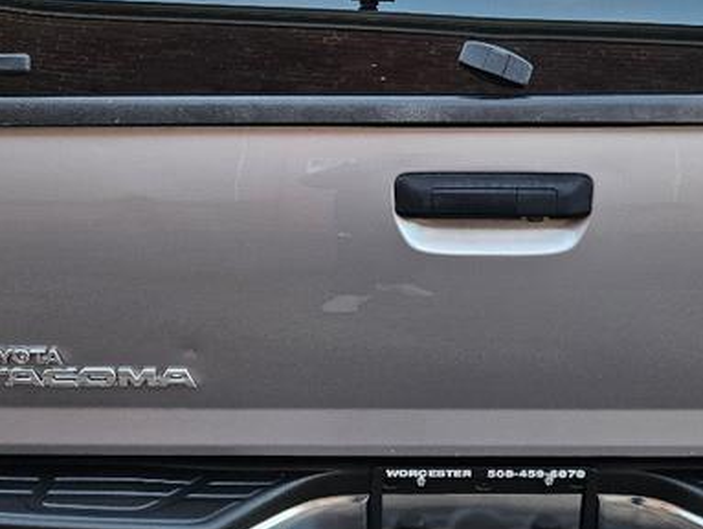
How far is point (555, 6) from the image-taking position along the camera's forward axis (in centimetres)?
188

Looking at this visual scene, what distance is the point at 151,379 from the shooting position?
6.59 feet

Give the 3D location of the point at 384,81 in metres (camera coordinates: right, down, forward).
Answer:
(0.06, -0.31, 1.85)

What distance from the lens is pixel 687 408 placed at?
6.36ft

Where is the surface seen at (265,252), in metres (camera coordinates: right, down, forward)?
(-0.14, -0.02, 1.89)

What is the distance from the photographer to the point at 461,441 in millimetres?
2005

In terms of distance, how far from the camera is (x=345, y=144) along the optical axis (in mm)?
1846

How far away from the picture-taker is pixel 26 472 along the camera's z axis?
2137 mm

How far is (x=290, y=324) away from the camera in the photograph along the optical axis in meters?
1.93

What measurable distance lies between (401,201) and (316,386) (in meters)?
0.38

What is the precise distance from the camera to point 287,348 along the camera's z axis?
195 centimetres

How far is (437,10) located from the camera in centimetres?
189

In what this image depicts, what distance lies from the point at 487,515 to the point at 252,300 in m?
0.58

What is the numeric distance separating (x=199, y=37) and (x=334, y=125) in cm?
30

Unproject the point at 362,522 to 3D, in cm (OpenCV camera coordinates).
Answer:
(2, 46, 203)

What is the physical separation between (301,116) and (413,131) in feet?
0.63

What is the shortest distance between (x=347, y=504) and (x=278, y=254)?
0.48 m

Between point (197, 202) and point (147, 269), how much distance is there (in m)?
0.15
